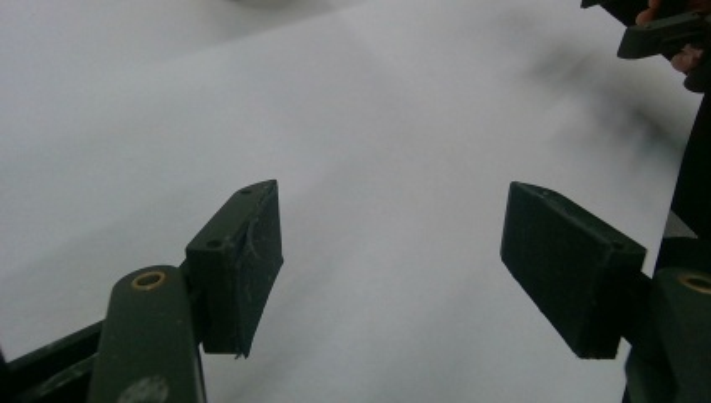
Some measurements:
Which is the closer of the two, the spot at [158, 193] or the spot at [398, 200]? Answer: In the comparison between the spot at [158, 193] and the spot at [398, 200], the closer to the camera is the spot at [158, 193].
Which is the closer of the two, the spot at [683, 27] or the spot at [49, 141]? Answer: In the comparison between the spot at [683, 27] and the spot at [49, 141], the closer to the camera is the spot at [49, 141].
Which is the closer of the two, the spot at [349, 254] or the spot at [369, 19]? Answer: In the comparison between the spot at [349, 254] and the spot at [369, 19], the closer to the camera is the spot at [349, 254].
Depth estimate for the spot at [373, 222], please. Answer: In this image, the depth of the spot at [373, 222] is roughly 18.6 centimeters.
Judging from the image, how far is the spot at [349, 254] from the spot at [369, 19]? Answer: The distance from the spot at [349, 254] to the spot at [369, 19] is 19.7 centimeters.
The spot at [49, 141] to the spot at [398, 200], how far? Answer: In the real scene, the spot at [49, 141] and the spot at [398, 200] are separated by 16.1 centimeters, point to point.
